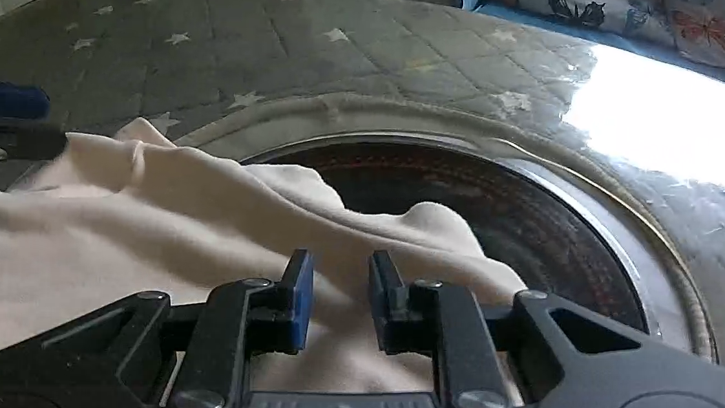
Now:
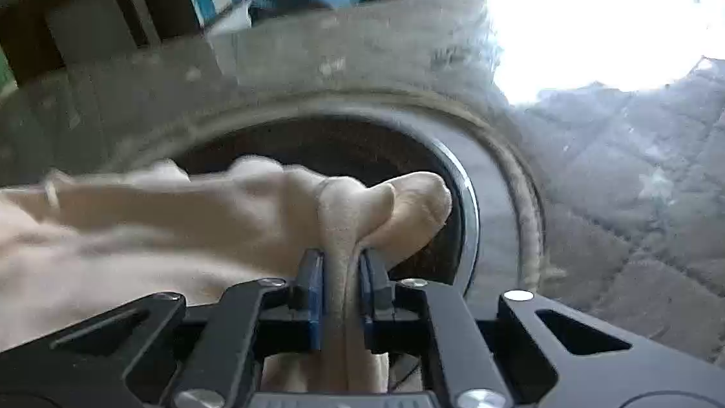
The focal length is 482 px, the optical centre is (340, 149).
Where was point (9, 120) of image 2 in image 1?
[96, 0]
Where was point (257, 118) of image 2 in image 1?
[421, 131]
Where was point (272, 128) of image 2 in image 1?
[440, 154]
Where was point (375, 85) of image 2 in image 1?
[562, 145]
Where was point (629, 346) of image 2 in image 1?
on the gripper
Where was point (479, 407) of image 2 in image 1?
on the gripper
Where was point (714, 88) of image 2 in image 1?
out of view
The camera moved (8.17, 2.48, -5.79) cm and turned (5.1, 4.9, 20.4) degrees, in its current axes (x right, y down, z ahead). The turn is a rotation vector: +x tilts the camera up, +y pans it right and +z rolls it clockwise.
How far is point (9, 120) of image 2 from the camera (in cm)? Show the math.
Match in image 1: (96, 0)
Lens distortion: too large to triangulate
Depth by eye ≈ 54.3 cm
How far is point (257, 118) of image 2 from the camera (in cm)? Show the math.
Match in image 1: (421, 131)
Lens distortion: small
Corrected for the turn = (421, 131) rotated by (-5.1, -4.9, -20.4) degrees = (376, 153)
Disparity in x = 376 - 257 = 119 px
Pixels from centre = 376 - 340 = 36 px
Depth = (focal length · move right - pixels from centre · move ahead) / disparity = (482 · 8.17 - 36 · (-5.79)) / 119 = (3937.94 - (-208.44)) / 119 = 4146.38 / 119 = 34.8 cm
